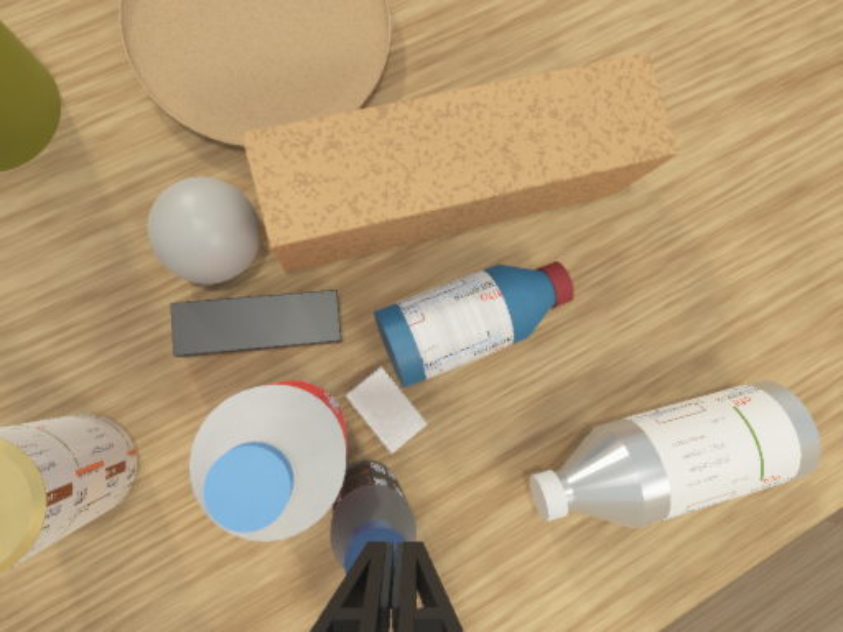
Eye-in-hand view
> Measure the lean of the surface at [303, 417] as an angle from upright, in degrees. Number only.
30
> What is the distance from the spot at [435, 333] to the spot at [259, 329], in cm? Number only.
11.5
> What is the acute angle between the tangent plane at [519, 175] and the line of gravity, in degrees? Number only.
90
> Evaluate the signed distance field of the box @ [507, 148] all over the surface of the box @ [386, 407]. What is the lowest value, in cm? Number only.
8.0
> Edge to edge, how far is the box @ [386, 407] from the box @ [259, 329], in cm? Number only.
3.0
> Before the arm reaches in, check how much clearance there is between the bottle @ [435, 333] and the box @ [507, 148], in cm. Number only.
3.3
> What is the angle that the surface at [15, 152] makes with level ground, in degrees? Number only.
89
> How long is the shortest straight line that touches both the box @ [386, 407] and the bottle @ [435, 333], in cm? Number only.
0.4
